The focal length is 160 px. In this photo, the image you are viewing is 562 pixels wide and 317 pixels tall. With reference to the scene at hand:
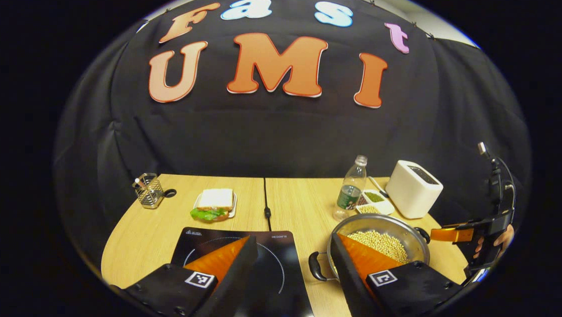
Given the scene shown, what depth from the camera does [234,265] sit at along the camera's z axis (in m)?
0.088

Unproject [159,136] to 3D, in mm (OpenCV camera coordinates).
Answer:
(-563, -128, 587)

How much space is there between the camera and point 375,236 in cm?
34.6

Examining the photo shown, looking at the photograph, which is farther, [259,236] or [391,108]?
[391,108]

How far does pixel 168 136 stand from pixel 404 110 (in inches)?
43.66

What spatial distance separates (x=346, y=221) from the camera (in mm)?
349

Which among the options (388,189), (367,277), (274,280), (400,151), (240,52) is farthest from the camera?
(400,151)

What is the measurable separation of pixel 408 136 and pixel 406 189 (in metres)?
0.402

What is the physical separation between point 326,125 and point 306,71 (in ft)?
0.827

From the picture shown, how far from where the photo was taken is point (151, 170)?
0.669 m

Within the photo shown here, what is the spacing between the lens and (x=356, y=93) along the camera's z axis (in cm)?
56.5

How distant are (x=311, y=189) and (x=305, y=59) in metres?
0.567

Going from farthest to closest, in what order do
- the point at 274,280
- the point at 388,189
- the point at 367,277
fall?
the point at 388,189 > the point at 274,280 > the point at 367,277

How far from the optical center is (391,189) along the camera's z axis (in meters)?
0.548

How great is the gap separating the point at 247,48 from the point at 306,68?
0.781 ft

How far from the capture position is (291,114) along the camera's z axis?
58.8 centimetres

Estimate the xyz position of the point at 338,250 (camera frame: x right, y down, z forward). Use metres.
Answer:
(0.048, 0.088, 0.113)

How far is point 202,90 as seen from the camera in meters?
0.520

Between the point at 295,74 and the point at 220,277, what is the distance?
623 mm

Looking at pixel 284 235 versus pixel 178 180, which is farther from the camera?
pixel 178 180

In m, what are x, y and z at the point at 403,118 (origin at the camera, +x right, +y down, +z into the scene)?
(0.592, -0.238, 0.613)

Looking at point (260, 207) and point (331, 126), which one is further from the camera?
point (331, 126)

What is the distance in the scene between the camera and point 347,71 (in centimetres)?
52.2
